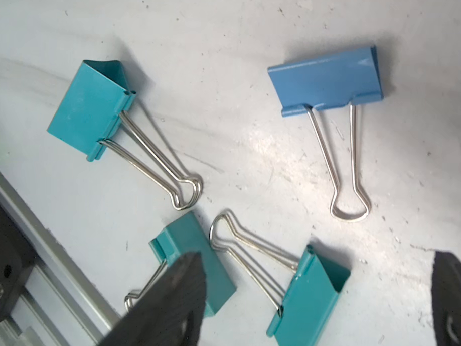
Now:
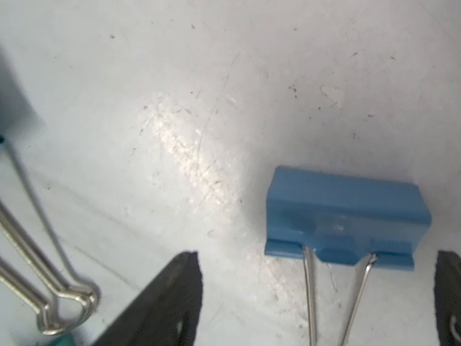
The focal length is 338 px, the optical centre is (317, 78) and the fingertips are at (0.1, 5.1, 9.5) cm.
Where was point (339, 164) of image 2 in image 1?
[321, 48]
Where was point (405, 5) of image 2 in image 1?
out of view
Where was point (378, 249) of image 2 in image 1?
[356, 93]
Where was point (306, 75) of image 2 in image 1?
out of view
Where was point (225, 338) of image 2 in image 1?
[280, 193]
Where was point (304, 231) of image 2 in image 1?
[305, 98]
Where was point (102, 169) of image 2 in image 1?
[188, 100]
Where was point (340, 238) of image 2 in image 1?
[330, 96]
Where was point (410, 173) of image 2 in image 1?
[369, 38]
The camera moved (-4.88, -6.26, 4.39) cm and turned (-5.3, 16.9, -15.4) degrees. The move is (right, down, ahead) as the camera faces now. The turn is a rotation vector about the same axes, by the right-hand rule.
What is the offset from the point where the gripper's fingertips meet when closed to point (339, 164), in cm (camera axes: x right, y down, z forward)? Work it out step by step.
Match in image 1: (321, 48)
Lens distortion: small
With the camera's turn undone = (321, 48) rotated by (5.3, -16.9, 15.4) degrees = (232, 3)
Shift in y = 3 - 164 = -161 px
Pixels from centre = 3 - 78 = -75 px
Depth = (focal length · move down - pixels from centre · move ahead) / shift = (338 · (-6.26) - (-75) · 4.39) / (-161) = (-2115.88 - (-329.25)) / (-161) = -1786.63 / (-161) = 11.1 cm
Right of the camera ≈ 0.7 cm
Down from the camera ≈ 2.6 cm
Offset = (right, down, depth) - fingertips = (0.7, 2.6, 11.1) - (0.1, 5.1, 9.5) = (0.6, -2.5, 1.6) cm
Would the fingertips close on that exact spot? no
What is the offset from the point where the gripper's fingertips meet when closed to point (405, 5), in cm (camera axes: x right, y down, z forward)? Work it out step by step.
Match in image 1: out of view, so can't triangulate
Depth by eye ≈ 11.4 cm
Right of the camera ≈ 3.0 cm
Down from the camera ≈ -2.3 cm
Offset = (right, down, depth) - fingertips = (3.0, -2.3, 11.4) - (0.1, 5.1, 9.5) = (2.9, -7.4, 1.9) cm
Would the fingertips close on that exact spot? no
